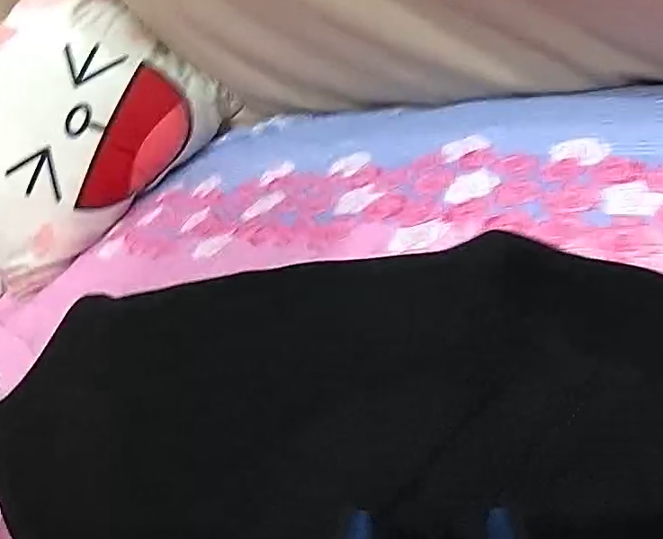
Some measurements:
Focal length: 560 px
The nearer to the camera, of the point at [44, 381] and the point at [177, 531], is the point at [177, 531].
The point at [86, 78] lies at roughly 57 centimetres from the camera.
Of the point at [616, 71] and the point at [353, 158], the camera is closer to the point at [616, 71].
